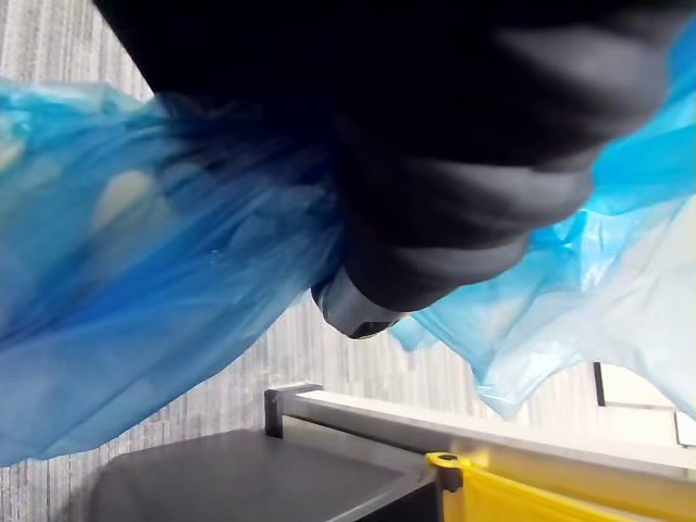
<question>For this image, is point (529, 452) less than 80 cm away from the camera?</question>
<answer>yes</answer>
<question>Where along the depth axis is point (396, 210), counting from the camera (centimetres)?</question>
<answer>7.4 cm</answer>
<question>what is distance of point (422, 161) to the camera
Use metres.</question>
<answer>0.063 m</answer>
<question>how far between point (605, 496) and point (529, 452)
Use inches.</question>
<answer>2.5 in</answer>
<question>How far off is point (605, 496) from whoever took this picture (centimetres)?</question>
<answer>26.9 cm</answer>
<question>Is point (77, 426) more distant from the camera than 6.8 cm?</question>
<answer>yes</answer>
